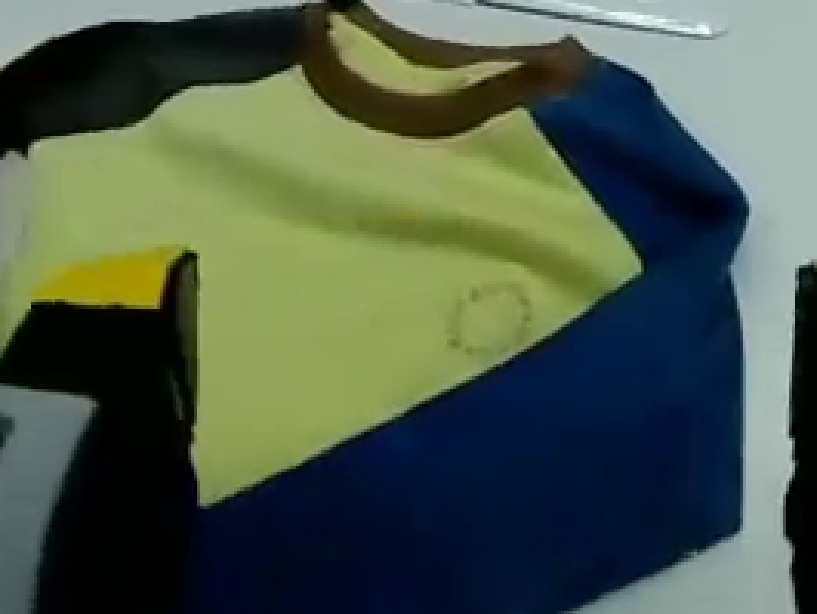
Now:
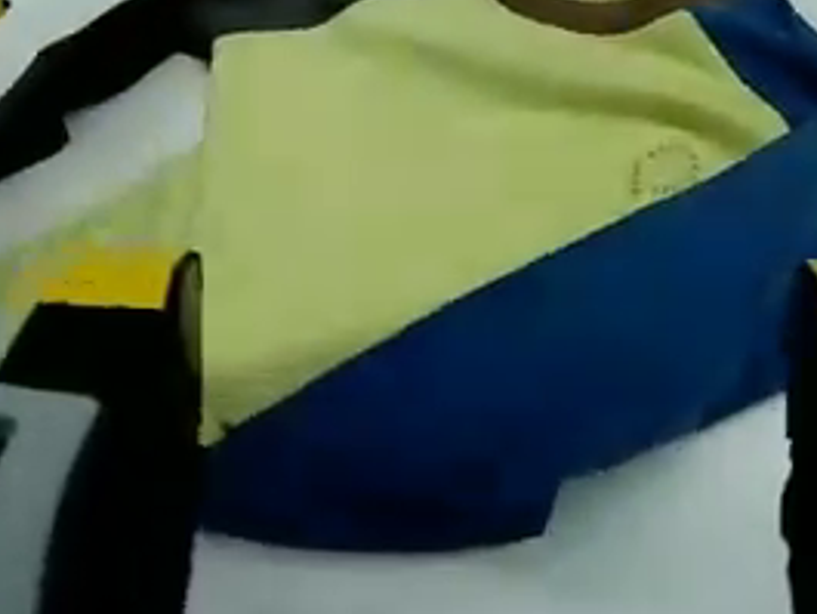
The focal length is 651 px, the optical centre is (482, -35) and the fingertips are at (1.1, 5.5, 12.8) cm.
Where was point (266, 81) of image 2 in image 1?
[76, 195]
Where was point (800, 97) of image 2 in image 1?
[656, 221]
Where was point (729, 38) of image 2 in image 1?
[575, 141]
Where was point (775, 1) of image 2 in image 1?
[637, 86]
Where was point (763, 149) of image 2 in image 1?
[613, 294]
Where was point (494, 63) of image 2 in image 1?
[302, 177]
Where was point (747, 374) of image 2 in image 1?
[600, 566]
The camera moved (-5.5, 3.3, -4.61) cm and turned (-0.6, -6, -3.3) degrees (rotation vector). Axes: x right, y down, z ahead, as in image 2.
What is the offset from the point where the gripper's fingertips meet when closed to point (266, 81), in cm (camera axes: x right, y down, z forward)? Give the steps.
Same point in image 1: (76, 195)
Lens distortion: too large to triangulate
Depth by eye ≈ 29.9 cm
Right of the camera ≈ -10.4 cm
Down from the camera ≈ 5.6 cm
From the fingertips = (right, down, depth) - fingertips = (-10.4, 5.6, 29.9) - (1.1, 5.5, 12.8) = (-11.5, 0.1, 17.1) cm
If I closed now, would that point be between the fingertips? no
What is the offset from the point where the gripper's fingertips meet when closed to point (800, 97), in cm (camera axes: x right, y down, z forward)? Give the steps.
Same point in image 1: (656, 221)
Lens distortion: large, but it mostly cancels out here
With the camera's turn undone = (656, 221) rotated by (0.6, 6, 3.3) degrees = (715, 233)
Disparity in y = 233 - 97 = 136 px
Pixels from centre = 233 - (-35) = 268 px
Depth = (focal length · move down - pixels from centre · move ahead) / disparity = (651 · 3.3 - 268 · (-4.61)) / 136 = (2148.3 - (-1235.48)) / 136 = 3383.78 / 136 = 24.9 cm
Right of the camera ≈ 13.4 cm
Down from the camera ≈ 5.6 cm
From the fingertips = (right, down, depth) - fingertips = (13.4, 5.6, 24.9) - (1.1, 5.5, 12.8) = (12.3, 0.1, 12.1) cm
If I closed now, would that point be between the fingertips? no
